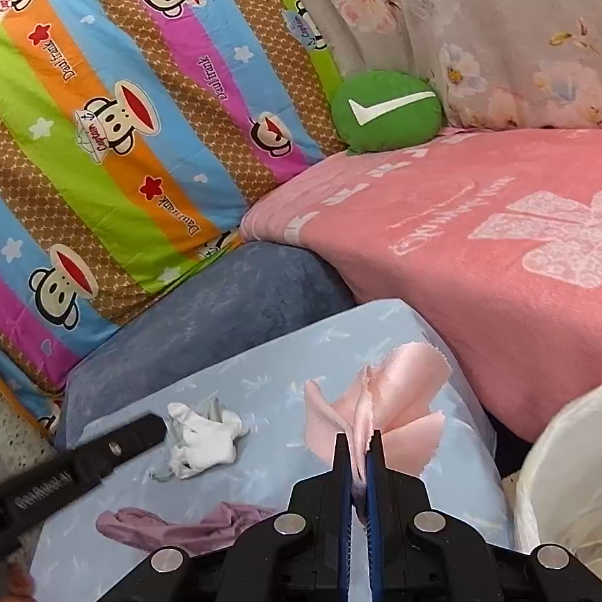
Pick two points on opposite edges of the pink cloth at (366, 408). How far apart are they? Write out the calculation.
True span: about 5.0 cm
Edge pixels: (305, 409), (430, 408)
Apparent span = sqrt((430 - 305)^2 + (409 - 408)^2) = 125 px
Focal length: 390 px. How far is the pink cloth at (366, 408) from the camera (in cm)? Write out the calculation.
Depth = focal length * true span / apparent span = 390 * 5.0 / 125 = 15.6 cm
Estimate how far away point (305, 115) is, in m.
1.073
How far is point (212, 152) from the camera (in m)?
0.936
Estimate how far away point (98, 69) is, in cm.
62.6
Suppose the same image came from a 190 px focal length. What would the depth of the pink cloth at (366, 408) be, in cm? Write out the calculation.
Depth = focal length * true span / apparent span = 190 * 5.0 / 125 = 7.6 cm
